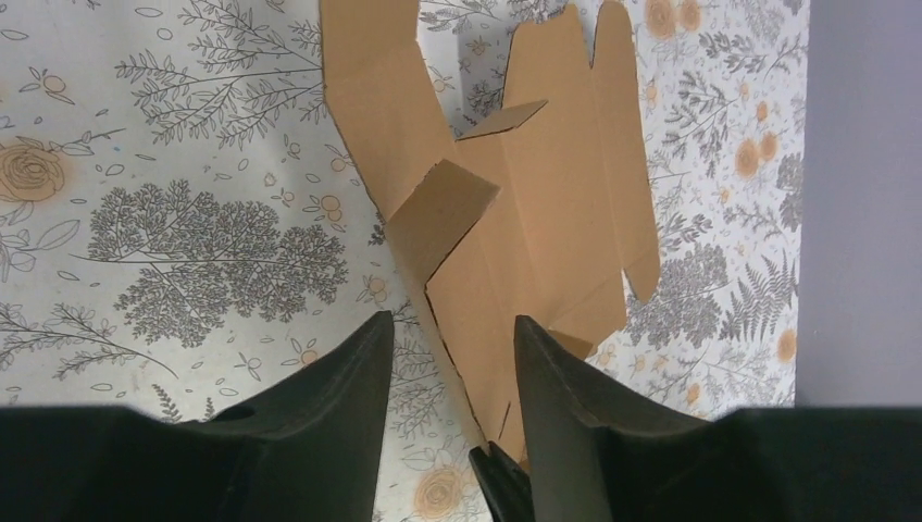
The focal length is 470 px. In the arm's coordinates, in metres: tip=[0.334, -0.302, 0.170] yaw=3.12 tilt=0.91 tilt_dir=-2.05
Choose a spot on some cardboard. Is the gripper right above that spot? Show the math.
Cardboard: pixel (513, 203)
Spot straight below the gripper: (328, 276)
Offset right in the picture ≈ 0.132 m
Offset up in the picture ≈ 0.047 m
Picture right, in the arm's axes = (cos(yaw), sin(yaw)) = (cos(3.12), sin(3.12)) = (-1.000, 0.022)
Picture up, in the arm's axes = (-sin(yaw), cos(yaw)) = (-0.022, -1.000)
Move = offset right × picture right + offset up × picture up = 0.132 × (-1.000, 0.022) + 0.047 × (-0.022, -1.000) = (-0.133, -0.044) m
Goal = tip + move = (0.334, -0.302) + (-0.133, -0.044) = (0.201, -0.346) m
Length of the move = √((-0.133)² + (-0.044)²) = 0.140 m
Lined up (within 0.02 m)? 0.140 ≥ 0.02, so no
